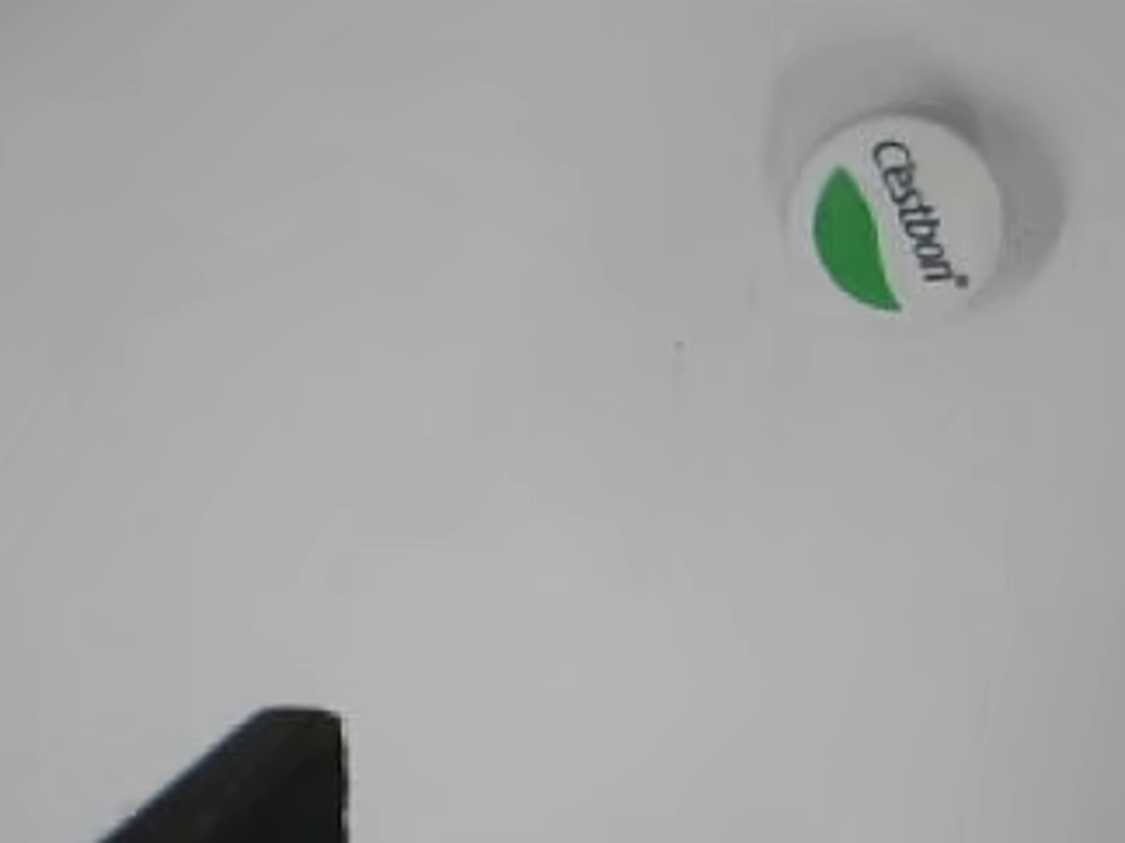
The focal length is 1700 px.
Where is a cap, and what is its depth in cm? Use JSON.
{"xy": [900, 217], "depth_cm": 22.6}
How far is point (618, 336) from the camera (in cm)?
24.3
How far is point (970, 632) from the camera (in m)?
0.252
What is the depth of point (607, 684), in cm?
25.6
